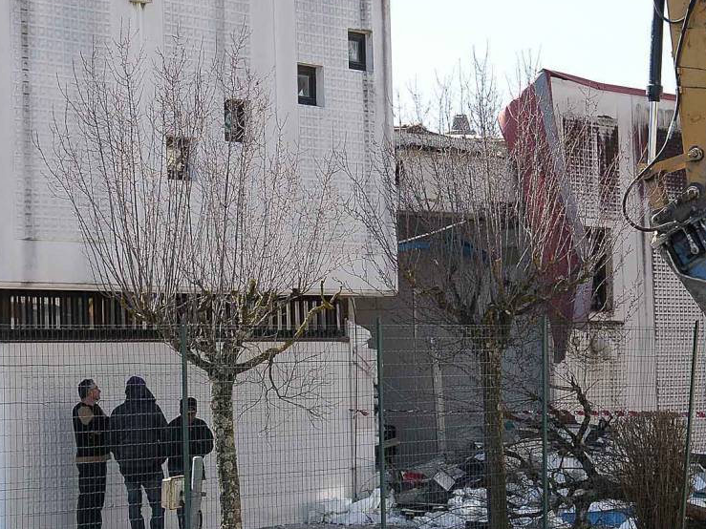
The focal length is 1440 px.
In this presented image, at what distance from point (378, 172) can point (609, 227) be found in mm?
3118

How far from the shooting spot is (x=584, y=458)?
15413mm

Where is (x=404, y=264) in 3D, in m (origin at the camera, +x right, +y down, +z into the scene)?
(0.61, -0.01, 16.98)

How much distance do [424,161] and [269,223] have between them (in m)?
2.47

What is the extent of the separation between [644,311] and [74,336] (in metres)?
10.2

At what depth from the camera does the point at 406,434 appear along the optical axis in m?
17.1

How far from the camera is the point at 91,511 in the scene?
598 inches

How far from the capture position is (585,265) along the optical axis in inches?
635

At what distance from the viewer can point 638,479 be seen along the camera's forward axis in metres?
14.8

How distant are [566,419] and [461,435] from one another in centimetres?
119

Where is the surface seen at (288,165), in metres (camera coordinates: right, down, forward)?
(-0.81, -1.26, 18.38)

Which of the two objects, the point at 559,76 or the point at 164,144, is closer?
the point at 164,144

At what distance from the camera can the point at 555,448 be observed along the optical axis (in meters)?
15.6

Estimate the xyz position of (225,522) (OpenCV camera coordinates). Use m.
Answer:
(-1.09, 2.22, 12.51)

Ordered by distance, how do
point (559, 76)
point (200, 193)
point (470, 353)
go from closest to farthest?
point (470, 353) < point (200, 193) < point (559, 76)

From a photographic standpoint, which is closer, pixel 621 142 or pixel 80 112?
pixel 80 112

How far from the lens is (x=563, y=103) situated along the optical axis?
2245 cm

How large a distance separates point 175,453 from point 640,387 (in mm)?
6088

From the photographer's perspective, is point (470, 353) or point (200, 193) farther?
point (200, 193)

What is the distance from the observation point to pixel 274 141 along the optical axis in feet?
63.0

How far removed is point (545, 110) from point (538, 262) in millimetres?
6267

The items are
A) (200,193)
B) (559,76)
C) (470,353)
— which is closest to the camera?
(470,353)

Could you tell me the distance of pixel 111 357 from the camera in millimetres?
18360
